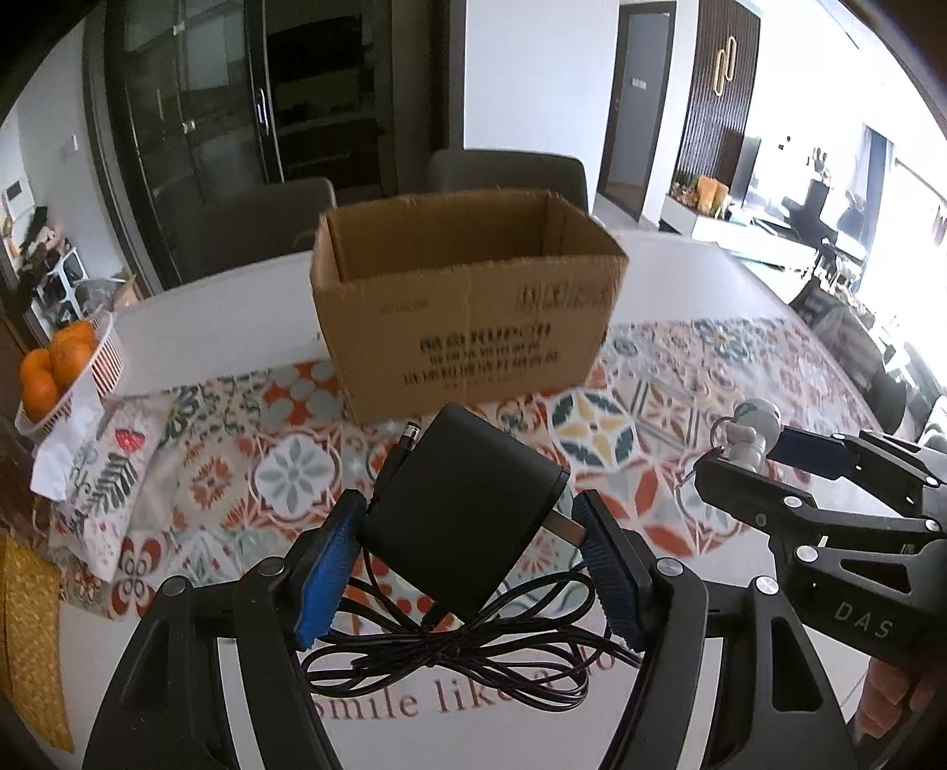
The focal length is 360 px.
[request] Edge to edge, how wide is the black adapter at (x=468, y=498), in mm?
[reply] 41 mm
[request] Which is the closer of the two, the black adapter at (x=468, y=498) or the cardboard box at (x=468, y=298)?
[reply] the black adapter
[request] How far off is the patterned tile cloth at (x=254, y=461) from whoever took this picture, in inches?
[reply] 11.4 in
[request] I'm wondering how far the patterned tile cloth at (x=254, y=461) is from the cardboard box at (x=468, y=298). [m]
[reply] 0.238 m
